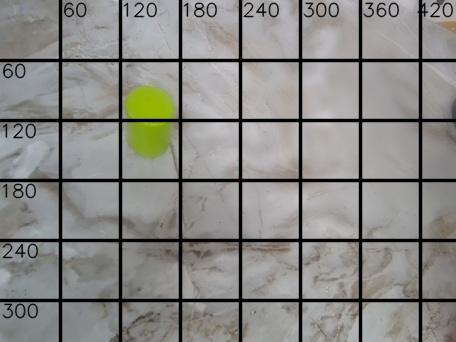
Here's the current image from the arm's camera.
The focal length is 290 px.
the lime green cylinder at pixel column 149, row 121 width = 1.1 inches
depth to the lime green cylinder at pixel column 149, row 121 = 7.3 inches
